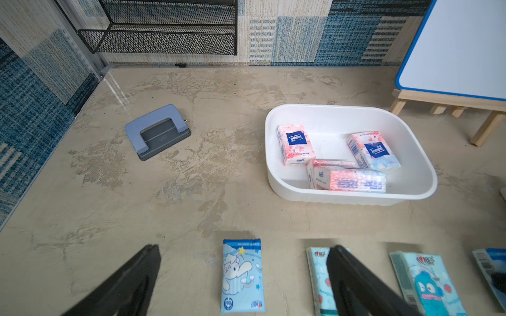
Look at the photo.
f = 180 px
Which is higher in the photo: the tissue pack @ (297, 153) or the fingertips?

the tissue pack @ (297, 153)

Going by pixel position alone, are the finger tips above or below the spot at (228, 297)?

above

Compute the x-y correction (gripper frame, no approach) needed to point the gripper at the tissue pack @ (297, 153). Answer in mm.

91 mm right, 49 mm down

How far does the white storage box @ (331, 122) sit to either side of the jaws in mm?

166 mm right

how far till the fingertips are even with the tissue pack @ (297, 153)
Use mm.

209 mm

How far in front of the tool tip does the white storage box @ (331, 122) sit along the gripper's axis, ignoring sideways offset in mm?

266 mm

